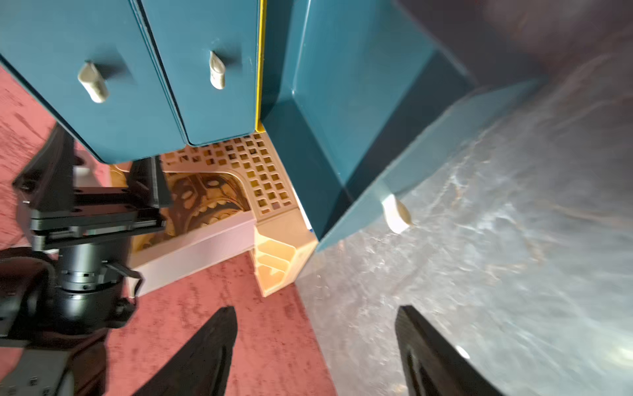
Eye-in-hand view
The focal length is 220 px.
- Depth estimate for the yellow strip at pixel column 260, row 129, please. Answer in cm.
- 27.1 centimetres.
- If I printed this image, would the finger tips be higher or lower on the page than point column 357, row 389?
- Higher.
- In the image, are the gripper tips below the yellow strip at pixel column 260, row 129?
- Yes.
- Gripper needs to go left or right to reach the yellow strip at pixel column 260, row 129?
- Left.
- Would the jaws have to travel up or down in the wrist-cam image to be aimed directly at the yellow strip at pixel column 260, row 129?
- Up.
